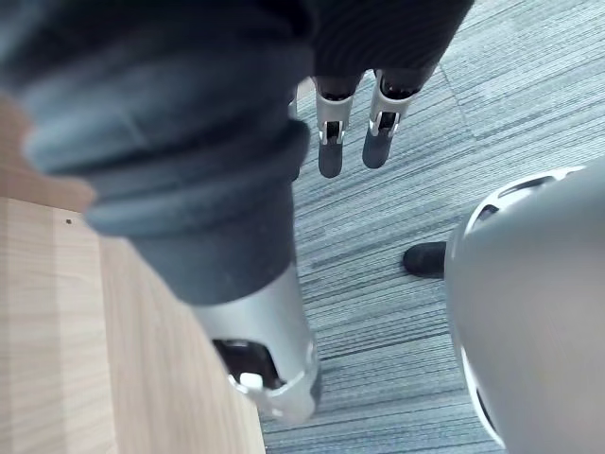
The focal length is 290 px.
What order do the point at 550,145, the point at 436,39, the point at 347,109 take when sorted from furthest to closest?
the point at 550,145, the point at 347,109, the point at 436,39

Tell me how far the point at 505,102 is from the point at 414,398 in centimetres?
56.1

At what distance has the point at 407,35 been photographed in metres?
0.065

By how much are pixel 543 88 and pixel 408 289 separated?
42.8 cm

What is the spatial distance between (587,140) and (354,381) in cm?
58.2

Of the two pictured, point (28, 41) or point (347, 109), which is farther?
point (347, 109)

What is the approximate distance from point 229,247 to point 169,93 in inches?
0.90

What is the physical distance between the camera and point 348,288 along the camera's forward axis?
1.920ft

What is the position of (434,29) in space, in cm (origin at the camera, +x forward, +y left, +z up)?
(6.5, -3.2, 4.8)

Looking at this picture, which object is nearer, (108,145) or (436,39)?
(108,145)

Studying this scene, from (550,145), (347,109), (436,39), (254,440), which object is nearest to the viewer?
(436,39)

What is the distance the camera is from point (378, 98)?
5.39 inches

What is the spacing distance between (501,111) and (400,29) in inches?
24.04

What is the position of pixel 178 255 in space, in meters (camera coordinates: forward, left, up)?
(0.047, 0.019, -0.003)

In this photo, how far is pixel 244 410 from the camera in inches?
22.97

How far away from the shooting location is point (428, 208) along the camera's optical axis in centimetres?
54.7

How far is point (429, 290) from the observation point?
0.528m

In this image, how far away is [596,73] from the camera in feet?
1.544

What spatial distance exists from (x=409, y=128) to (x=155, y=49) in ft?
2.075

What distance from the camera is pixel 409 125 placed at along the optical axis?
58.1 centimetres

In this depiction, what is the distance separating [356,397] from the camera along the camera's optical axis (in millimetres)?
551

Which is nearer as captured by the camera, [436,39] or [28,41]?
[28,41]

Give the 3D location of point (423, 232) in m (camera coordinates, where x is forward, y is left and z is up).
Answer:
(0.544, -0.248, 0.013)
